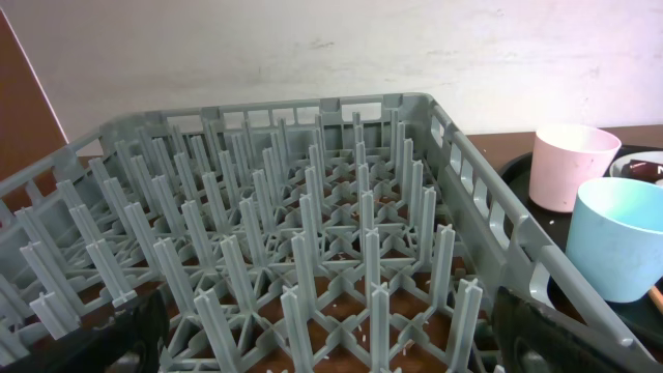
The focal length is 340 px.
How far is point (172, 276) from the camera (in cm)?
26.8
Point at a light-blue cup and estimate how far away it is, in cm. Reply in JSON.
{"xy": [615, 233], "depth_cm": 24.2}
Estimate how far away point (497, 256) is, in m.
0.264
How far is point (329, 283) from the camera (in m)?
0.313
